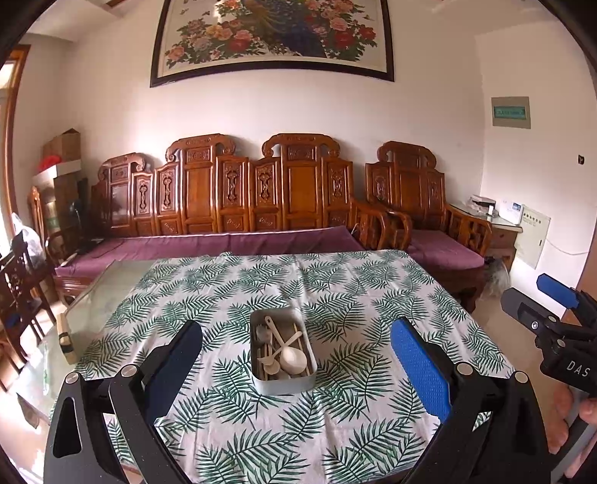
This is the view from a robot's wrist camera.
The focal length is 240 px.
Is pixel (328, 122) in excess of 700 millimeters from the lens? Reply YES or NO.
YES

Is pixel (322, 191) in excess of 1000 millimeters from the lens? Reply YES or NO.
YES

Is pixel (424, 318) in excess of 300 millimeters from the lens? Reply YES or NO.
YES

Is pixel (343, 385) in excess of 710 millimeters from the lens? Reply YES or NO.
NO

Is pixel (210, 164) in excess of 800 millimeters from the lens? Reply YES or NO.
YES

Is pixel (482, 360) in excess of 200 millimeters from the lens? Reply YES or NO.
YES

